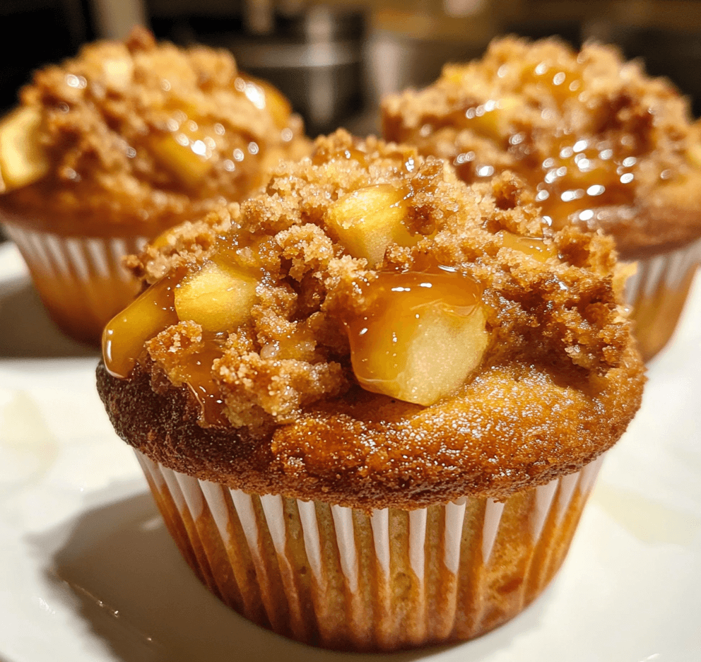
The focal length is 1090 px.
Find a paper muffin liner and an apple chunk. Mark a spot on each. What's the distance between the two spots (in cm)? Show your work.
Paper muffin liner: pixel (369, 557), depth ~ 16.5 cm
Apple chunk: pixel (418, 335), depth ~ 14.6 cm
Gap across the image ~ 3.4 cm
Depth gap = 16.5 - 14.6 = 1.9 cm
Distance = sqrt(gap across the image**2 + depth gap**2) = sqrt(3.4**2 + 1.9**2) = 3.9 cm
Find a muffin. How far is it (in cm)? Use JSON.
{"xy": [373, 393], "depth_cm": 15.3}
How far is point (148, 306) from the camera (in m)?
0.160
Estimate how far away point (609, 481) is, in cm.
20.5
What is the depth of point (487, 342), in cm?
15.5
